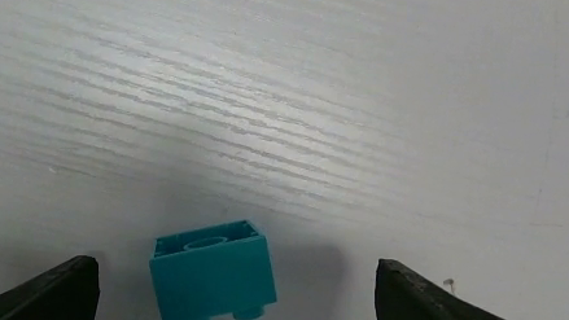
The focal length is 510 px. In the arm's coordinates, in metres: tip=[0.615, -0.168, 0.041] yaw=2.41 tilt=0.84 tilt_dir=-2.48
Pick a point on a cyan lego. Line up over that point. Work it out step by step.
Cyan lego: at (211, 272)
Spot straight below the gripper: (233, 270)
Error right in the picture ≈ -0.007 m
Error up in the picture ≈ 0.002 m
Picture right, in the arm's axes = (cos(yaw), sin(yaw)) = (cos(2.41), sin(2.41)) = (-0.744, 0.668)
Picture up, in the arm's axes = (-sin(yaw), cos(yaw)) = (-0.668, -0.744)
Move = error right × picture right + error up × picture up = -0.007 × (-0.744, 0.668) + 0.002 × (-0.668, -0.744) = (0.004, -0.006) m
Goal = tip + move = (0.615, -0.168) + (0.004, -0.006) = (0.619, -0.174) m
Distance to move = √(0.004² + (-0.006)²) = 0.007 m
Already lined up (within 0.02 m)? 0.007 < 0.02, so yes
